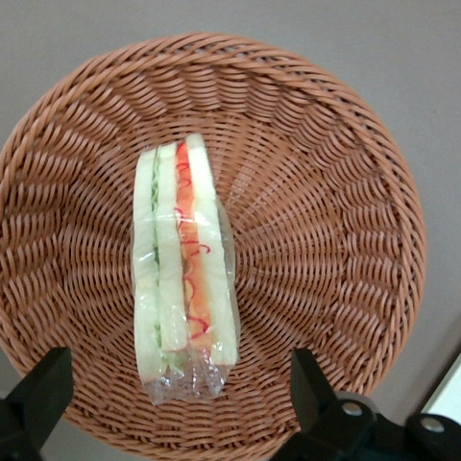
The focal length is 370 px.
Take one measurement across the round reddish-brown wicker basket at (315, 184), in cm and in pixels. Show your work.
Actual size ≈ 28.9 cm
Edges: (13, 362), (385, 128)
Apparent size = sqrt((385 - 13)^2 + (362 - 128)^2) = 439 px
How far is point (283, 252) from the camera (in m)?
0.282
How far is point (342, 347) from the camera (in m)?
0.277
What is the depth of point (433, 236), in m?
0.295
